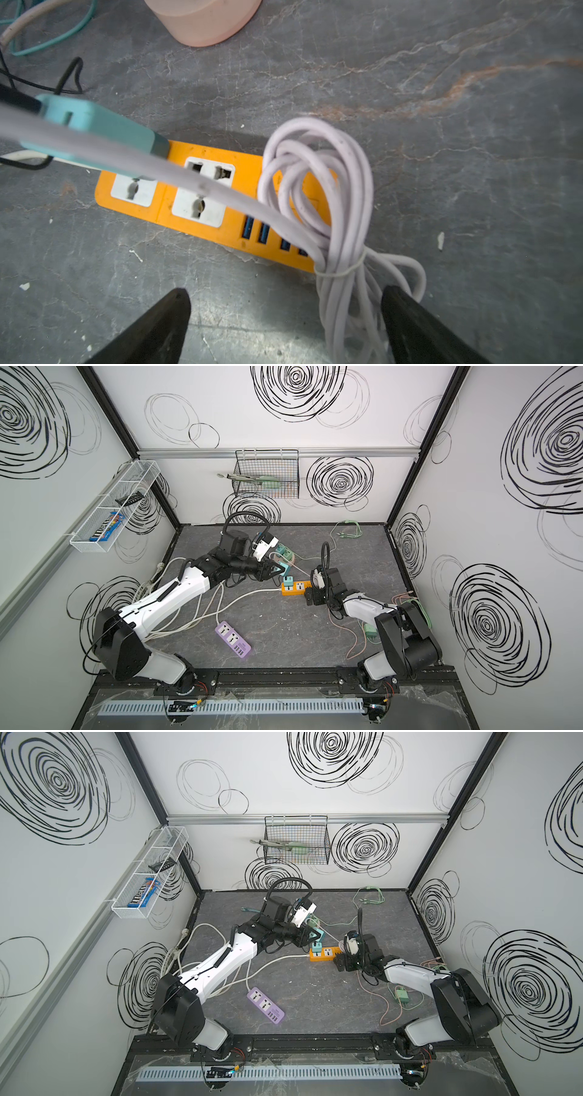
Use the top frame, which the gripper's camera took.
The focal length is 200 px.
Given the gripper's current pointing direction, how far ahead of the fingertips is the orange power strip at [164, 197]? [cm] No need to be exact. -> 4 centimeters
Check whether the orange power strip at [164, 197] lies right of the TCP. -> no
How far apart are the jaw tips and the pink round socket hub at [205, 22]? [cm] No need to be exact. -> 18 centimeters
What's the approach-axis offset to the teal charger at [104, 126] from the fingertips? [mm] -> 31 millimeters
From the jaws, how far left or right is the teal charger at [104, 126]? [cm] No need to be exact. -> 8 centimeters left
